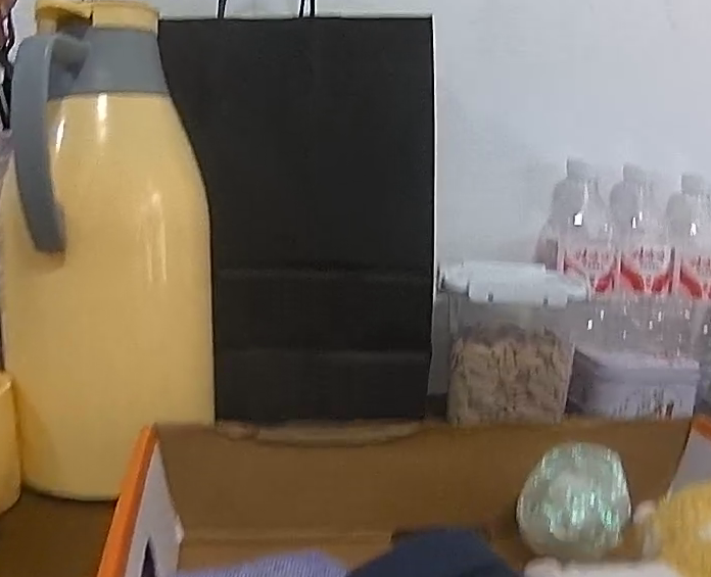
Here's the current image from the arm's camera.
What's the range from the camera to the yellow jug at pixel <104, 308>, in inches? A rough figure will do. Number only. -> 17
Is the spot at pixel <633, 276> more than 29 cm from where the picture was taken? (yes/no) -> yes
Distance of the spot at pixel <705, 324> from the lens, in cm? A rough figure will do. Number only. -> 71
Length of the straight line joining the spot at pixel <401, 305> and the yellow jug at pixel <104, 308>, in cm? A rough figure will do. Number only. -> 25
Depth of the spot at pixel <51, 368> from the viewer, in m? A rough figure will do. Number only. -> 0.43
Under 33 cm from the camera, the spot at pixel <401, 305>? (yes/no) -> no
